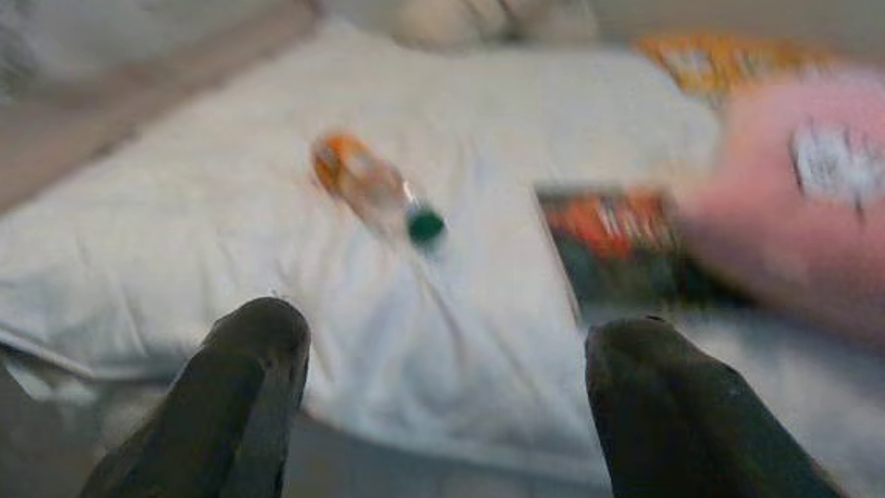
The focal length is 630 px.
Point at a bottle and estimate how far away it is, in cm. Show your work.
Location: (372, 186)
Opposite edges: (357, 215), (397, 169)
Apparent span = √((397 - 357)² + (215 - 169)²) = 61 px
Real span ≈ 5.9 cm
Depth = focal length × real span / apparent span = 630 × 5.9 / 61 = 60.9 cm
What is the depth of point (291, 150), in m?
0.743
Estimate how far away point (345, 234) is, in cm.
57.0
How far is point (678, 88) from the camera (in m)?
1.110
